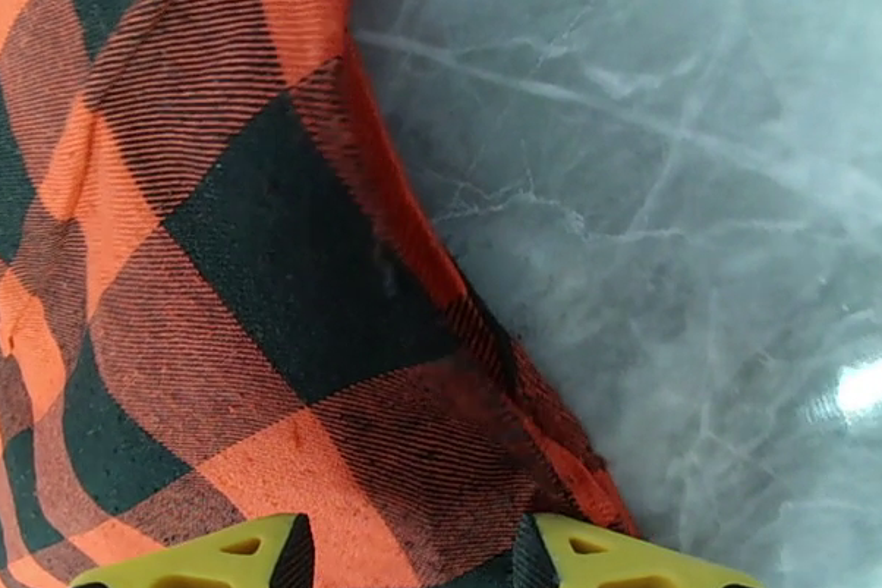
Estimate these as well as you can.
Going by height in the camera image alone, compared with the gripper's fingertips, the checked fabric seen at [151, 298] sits higher.
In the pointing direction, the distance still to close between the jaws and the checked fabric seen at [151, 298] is 1.0 inches.
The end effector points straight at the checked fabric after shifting 1.9 inches left and 1.1 inches up.
